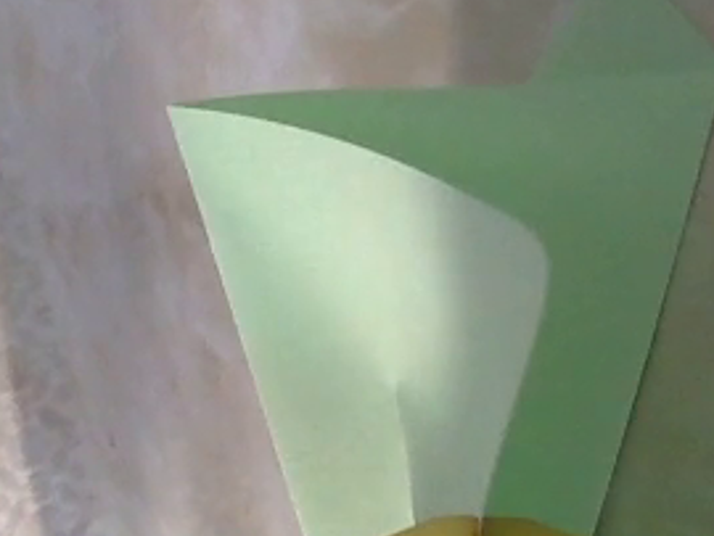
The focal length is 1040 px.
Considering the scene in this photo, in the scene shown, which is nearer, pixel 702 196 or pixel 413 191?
pixel 702 196

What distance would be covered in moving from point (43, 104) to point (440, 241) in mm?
192

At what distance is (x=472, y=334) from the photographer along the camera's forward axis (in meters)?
0.144

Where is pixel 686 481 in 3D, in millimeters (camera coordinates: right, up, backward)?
(40, -26, -124)

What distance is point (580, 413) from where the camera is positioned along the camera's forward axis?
13.5 centimetres

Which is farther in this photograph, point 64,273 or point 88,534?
point 88,534

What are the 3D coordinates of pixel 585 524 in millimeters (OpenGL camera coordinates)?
(31, -35, -142)

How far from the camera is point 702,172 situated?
109mm

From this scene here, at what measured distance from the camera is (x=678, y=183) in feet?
0.367

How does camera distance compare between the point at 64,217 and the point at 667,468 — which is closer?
the point at 667,468

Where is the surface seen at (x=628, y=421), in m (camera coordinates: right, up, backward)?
(0.034, -0.019, -0.131)

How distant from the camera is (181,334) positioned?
0.257m

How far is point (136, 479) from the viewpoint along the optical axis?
12.65 inches

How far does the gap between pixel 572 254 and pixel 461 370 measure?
31 millimetres

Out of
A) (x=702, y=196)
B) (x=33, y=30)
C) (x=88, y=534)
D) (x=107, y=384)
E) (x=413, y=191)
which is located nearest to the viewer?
(x=702, y=196)

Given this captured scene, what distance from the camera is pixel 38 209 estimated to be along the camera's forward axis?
33.5cm

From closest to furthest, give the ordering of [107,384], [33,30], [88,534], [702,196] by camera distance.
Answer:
[702,196] → [33,30] → [107,384] → [88,534]

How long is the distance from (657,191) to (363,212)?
48 mm

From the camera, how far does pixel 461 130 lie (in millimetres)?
137

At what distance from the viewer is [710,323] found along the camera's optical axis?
114 millimetres

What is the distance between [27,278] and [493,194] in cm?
26.7
